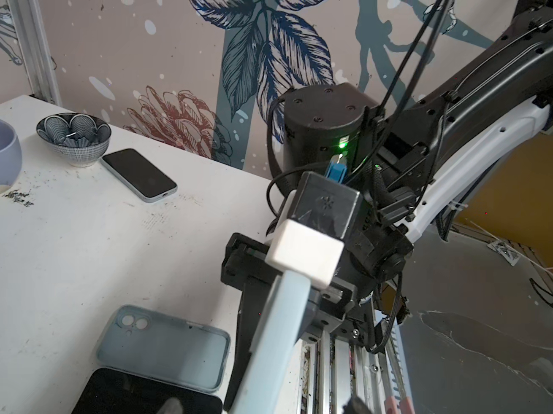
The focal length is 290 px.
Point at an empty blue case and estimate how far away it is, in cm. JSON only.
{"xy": [166, 346], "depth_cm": 35.7}
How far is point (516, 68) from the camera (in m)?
0.27
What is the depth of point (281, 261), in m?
0.13
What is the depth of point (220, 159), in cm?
74.4
